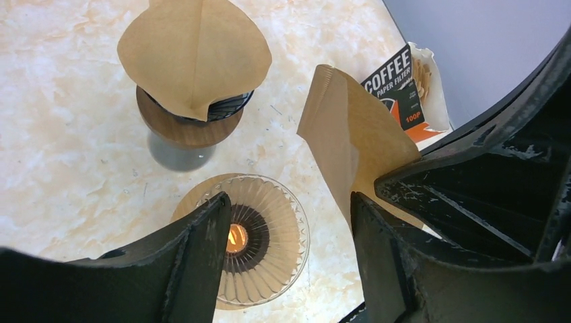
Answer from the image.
Operator: How far away from the viewer does the dripper at (188, 126) sit in centimetres? Just the number.
Robot: 27.0
Operator: Given the filter at (350, 134) and pixel (38, 16), return the one farther from the camera.
Robot: pixel (38, 16)
Operator: What's the additional depth of pixel (132, 202) compared with pixel (211, 78) in centimetres? Just the number.
Robot: 8.8
Operator: Can you tell how far pixel (115, 217) is from the camera in centimetres? Just the number.
Robot: 35.2
Operator: Of pixel (25, 173) and pixel (501, 206), which one is farther from the camera?
Robot: pixel (25, 173)
Operator: Roughly how far is the dripper at (188, 126) from the filter at (350, 134) in the actual scene in centimetres? Just the number.
Robot: 18.1
Operator: What's the depth to pixel (83, 85) in centimetres? Just the number.
Robot: 37.6
